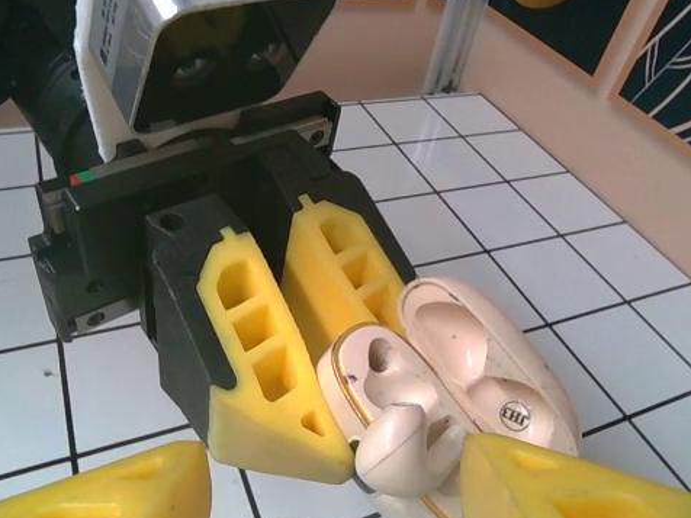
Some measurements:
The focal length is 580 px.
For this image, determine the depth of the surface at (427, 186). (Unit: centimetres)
65.5 centimetres
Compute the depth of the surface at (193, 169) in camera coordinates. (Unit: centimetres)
15.0 centimetres
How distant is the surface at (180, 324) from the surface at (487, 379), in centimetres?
7.2 centimetres
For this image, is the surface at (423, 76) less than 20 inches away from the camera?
nope
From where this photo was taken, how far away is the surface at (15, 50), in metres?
0.197 metres
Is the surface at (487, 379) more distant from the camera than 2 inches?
yep
